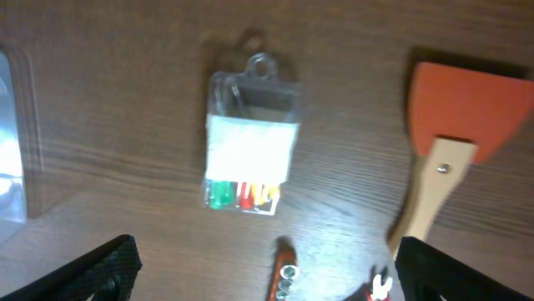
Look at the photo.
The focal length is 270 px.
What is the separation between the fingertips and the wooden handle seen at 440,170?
The wooden handle seen at 440,170 sits 7.7 inches from the gripper's fingertips.
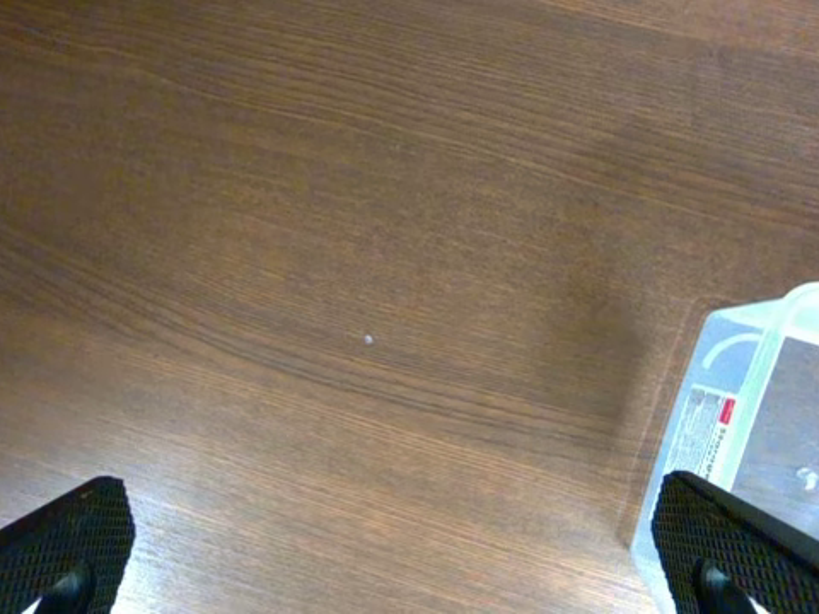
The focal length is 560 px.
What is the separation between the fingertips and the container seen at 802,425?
The container seen at 802,425 sits 13.3 inches from the gripper's fingertips.
